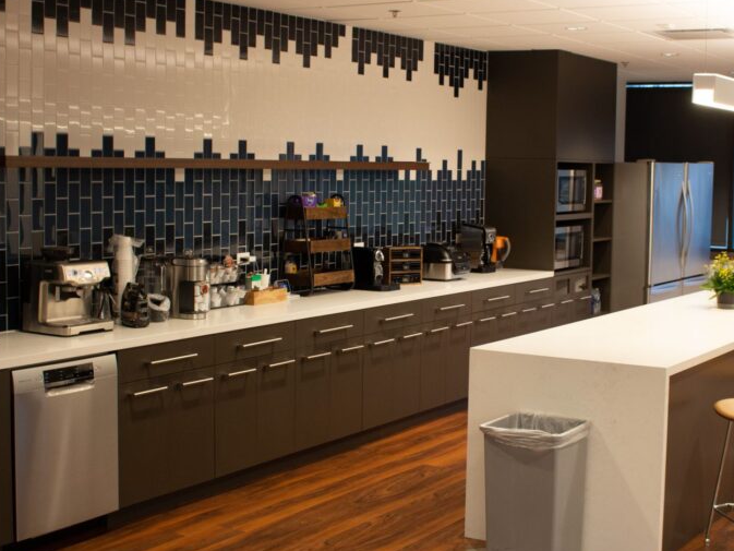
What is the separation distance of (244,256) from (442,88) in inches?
97.6

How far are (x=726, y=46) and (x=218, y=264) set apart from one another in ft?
13.2

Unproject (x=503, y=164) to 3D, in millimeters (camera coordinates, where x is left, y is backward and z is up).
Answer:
(-1075, -8651, 878)

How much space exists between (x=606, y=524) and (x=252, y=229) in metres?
2.91

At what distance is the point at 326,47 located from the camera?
7013mm

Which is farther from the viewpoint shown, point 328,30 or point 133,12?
point 328,30

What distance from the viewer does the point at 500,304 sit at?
778 cm

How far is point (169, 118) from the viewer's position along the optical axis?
5.97m

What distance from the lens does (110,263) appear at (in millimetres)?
5589

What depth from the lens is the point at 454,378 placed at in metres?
7.40

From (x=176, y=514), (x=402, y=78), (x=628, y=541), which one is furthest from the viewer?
(x=402, y=78)

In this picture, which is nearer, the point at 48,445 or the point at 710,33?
the point at 48,445

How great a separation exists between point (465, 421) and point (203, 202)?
2.37 meters

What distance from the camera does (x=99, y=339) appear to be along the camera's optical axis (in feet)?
16.4

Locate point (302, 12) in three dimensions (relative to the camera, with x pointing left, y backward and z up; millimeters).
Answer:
(380, -6595, 1563)

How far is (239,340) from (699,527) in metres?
2.40

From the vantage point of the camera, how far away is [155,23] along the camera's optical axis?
5.86m

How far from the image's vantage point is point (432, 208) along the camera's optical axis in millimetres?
8126

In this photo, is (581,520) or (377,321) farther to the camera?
(377,321)

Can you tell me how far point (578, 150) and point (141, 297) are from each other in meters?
4.47

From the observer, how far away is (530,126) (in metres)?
8.51

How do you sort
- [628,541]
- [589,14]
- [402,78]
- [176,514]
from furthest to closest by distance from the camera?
1. [402,78]
2. [589,14]
3. [176,514]
4. [628,541]

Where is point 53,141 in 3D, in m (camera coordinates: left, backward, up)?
(1.49, -5.36, 0.64)
